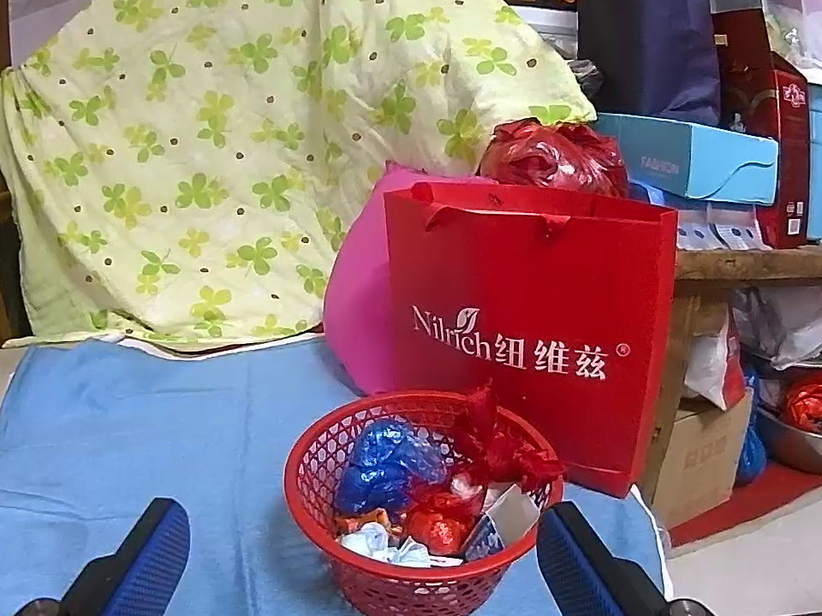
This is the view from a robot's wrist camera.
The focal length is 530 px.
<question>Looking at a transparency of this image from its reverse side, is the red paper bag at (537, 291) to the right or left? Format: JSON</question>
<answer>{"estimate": "left"}</answer>
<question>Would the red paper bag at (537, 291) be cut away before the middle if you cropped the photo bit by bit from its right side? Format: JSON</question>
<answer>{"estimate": "yes"}</answer>
